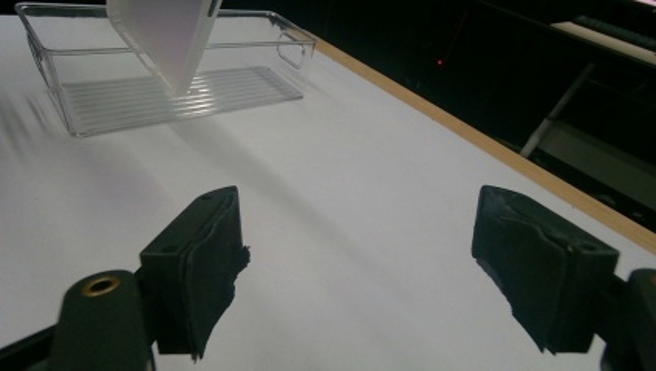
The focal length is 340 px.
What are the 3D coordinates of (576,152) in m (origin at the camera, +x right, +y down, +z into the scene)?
(1.063, -0.141, 1.425)

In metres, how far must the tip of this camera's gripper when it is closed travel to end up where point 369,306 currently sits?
0.134

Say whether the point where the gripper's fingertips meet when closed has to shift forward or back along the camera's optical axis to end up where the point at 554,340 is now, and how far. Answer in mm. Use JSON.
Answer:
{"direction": "back", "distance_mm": 43}

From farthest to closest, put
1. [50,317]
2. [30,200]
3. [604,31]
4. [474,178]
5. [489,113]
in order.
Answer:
1. [489,113]
2. [604,31]
3. [474,178]
4. [30,200]
5. [50,317]

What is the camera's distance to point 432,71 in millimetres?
1902

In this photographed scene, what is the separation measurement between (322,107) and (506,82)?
137.6 cm

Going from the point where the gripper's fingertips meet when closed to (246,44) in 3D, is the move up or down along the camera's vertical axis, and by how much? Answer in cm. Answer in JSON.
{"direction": "up", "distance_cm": 14.8}

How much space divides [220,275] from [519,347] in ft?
0.752

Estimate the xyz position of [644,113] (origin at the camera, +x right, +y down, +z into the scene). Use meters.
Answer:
(1.300, -0.295, 1.372)

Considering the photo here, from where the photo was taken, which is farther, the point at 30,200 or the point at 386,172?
the point at 386,172

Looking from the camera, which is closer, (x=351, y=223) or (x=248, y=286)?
(x=248, y=286)

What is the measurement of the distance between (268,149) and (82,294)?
0.276 metres

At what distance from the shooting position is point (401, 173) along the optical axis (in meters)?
0.349

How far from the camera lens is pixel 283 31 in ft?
1.340

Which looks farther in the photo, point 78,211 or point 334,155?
point 334,155

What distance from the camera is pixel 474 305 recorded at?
0.243m

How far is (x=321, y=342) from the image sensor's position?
0.197 meters

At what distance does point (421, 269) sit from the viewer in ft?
0.846

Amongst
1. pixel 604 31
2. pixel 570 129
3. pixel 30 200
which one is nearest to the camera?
pixel 30 200

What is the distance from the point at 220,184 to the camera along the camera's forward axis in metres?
0.277

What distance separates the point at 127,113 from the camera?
0.319m

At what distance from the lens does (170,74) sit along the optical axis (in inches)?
8.53

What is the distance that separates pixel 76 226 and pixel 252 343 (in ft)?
0.457

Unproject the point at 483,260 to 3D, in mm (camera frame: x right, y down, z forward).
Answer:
(43, 21, 93)

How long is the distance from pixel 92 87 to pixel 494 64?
159.8 centimetres

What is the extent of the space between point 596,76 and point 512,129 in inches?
14.34

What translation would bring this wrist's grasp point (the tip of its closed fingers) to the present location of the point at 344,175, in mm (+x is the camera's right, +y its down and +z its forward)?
(7, -16, 213)
